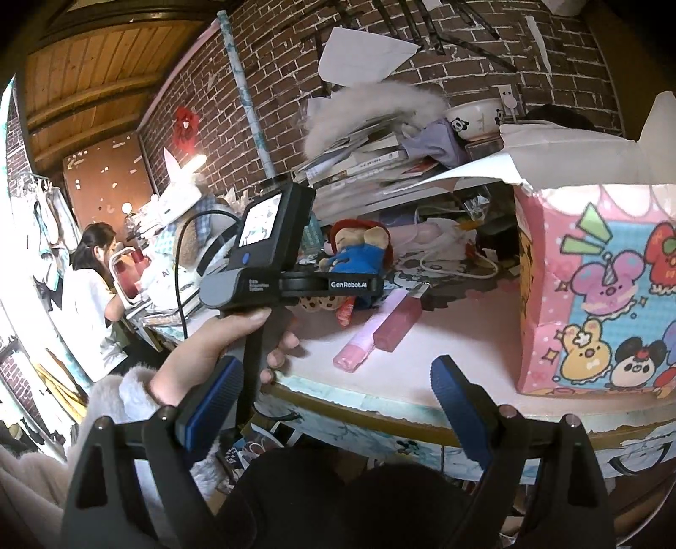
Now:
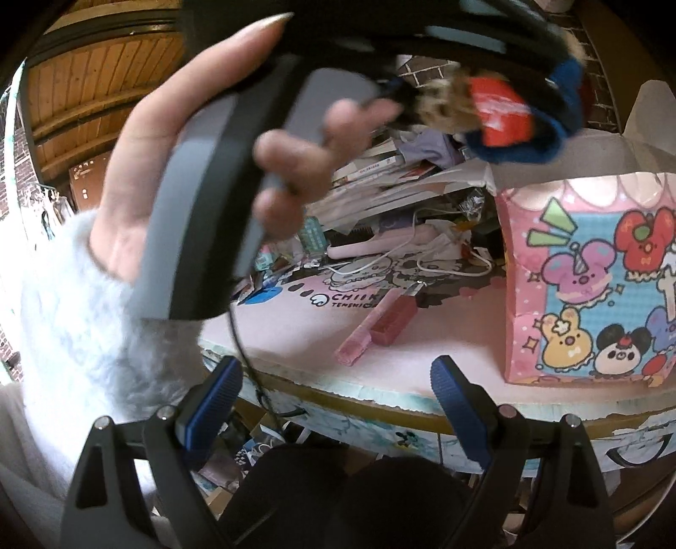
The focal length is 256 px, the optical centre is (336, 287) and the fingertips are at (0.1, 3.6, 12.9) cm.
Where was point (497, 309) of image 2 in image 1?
[508, 314]
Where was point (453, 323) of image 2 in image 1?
[460, 328]
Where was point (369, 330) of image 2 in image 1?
[372, 334]
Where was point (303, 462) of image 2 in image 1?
[297, 467]
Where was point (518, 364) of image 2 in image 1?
[534, 375]
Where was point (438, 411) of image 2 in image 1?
[446, 423]
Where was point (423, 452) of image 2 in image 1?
[424, 459]
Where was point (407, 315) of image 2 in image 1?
[411, 319]
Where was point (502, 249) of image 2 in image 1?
[518, 252]
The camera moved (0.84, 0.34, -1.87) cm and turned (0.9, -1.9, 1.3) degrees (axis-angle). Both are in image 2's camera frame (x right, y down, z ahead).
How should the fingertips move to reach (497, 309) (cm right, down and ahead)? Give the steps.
Same point in image 1: (508, 314)
Lens distortion: too large to triangulate
Estimated depth ≈ 20.9 cm
Right of the camera ≈ 15.3 cm
Down from the camera ≈ 2.1 cm
Offset = (right, down, depth) - fingertips = (15.3, 2.1, 20.9) - (0.1, 3.6, 12.9) = (15.2, -1.5, 8.0) cm
Between the fingers? no
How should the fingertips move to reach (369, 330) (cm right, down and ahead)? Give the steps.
Same point in image 1: (372, 334)
Lens distortion: small
Without the rotation = (372, 334) rotated by (-0.9, 1.9, -1.3) degrees = (382, 337)
Shift in x = 382 - 369 = 13 px
Pixels from centre = 382 - 336 = 46 px
Depth = (focal length · move right - pixels from centre · move ahead) / shift = (256 · 0.84 - 46 · (-1.87)) / 13 = (215.04 - (-86.02)) / 13 = 301.06 / 13 = 23.2 cm
Right of the camera = (x - centre x) · depth / focal length = (369 - 336) · 23.2 / 256 = 3.0 cm
Down from the camera = (y - centre y) · depth / focal length = (330 - 287) · 23.2 / 256 = 3.9 cm
Offset = (right, down, depth) - fingertips = (3.0, 3.9, 23.2) - (0.1, 3.6, 12.9) = (2.9, 0.3, 10.3) cm
Between the fingers? no
